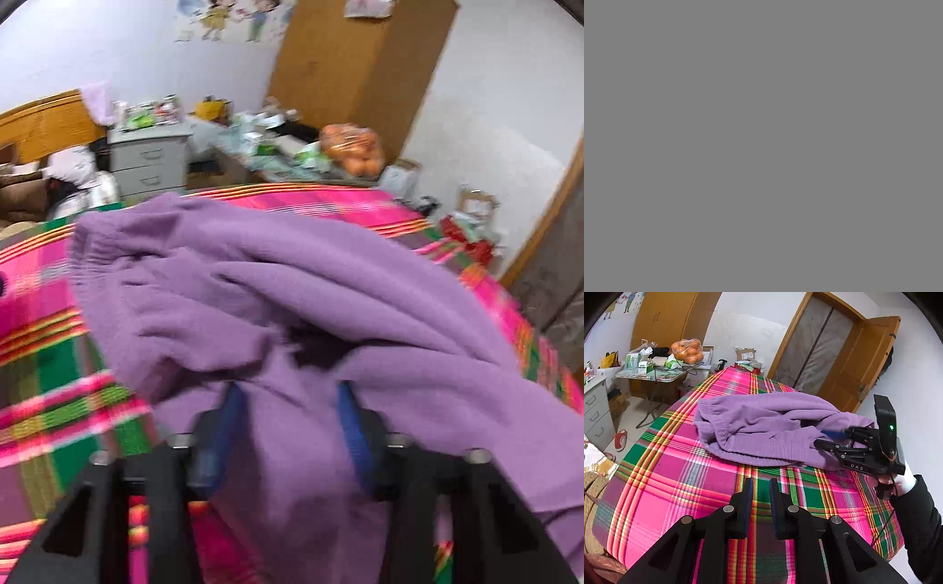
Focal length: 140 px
What's the length of the vector from the purple sweater at (x=763, y=431) to the cluttered folding table at (x=658, y=375)?
Answer: I get 83.1 centimeters.
How far from the wooden door at (x=860, y=366) is point (x=751, y=470)?
Answer: Roughly 155.9 centimeters.
What is the depth value of the wooden door at (x=860, y=366)?
Answer: Around 99.3 centimeters.
Could you tell me how far apart point (x=782, y=332) and point (x=839, y=402) really are?
Answer: Just about 105.6 centimeters.
Range to the cluttered folding table at (x=658, y=375)?
Answer: It's roughly 58.0 centimeters from the lens.
Find the real distance, not the image one, between point (x=758, y=436) and point (x=664, y=407).
Answer: It comes to 149.8 centimeters.
